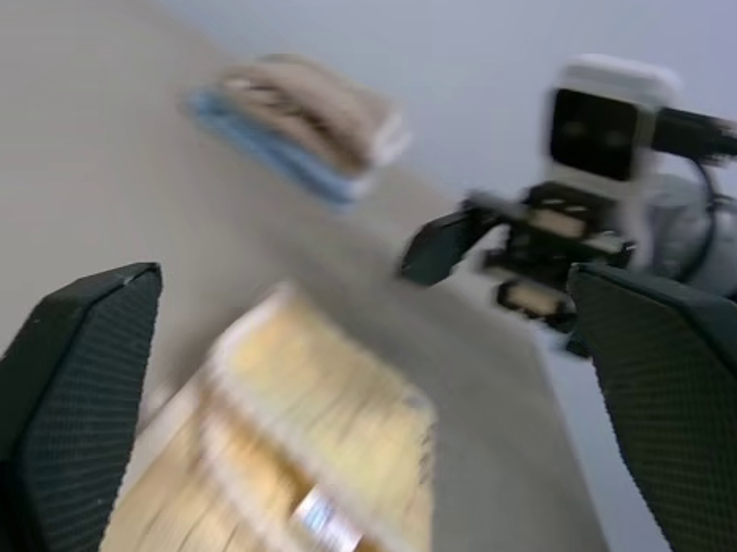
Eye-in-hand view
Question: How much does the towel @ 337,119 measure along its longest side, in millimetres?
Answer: 137 mm.

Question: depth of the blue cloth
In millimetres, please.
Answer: 490 mm.

